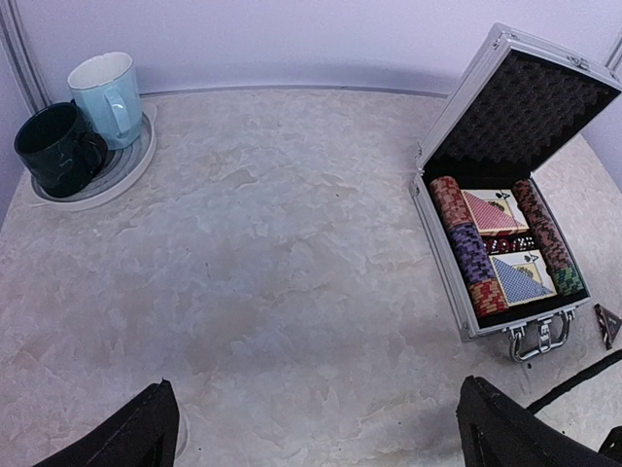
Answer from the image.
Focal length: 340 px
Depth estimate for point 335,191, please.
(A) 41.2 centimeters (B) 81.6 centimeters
(A) 41.2 centimeters
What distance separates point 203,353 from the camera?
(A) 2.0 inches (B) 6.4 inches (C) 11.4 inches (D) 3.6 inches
(C) 11.4 inches
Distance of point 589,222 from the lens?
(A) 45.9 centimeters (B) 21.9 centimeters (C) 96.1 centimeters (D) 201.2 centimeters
(A) 45.9 centimeters
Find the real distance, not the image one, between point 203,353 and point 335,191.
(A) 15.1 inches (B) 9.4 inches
(B) 9.4 inches
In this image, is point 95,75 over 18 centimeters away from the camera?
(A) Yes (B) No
(A) Yes
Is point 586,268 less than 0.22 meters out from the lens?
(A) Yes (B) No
(B) No
